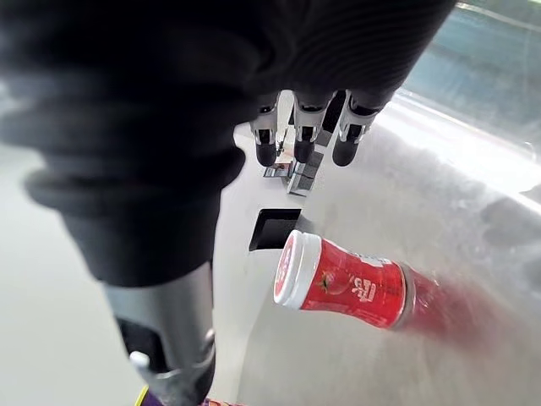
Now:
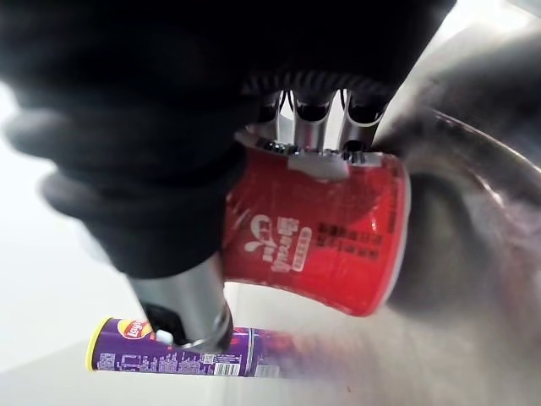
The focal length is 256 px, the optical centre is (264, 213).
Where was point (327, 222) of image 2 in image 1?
[343, 299]
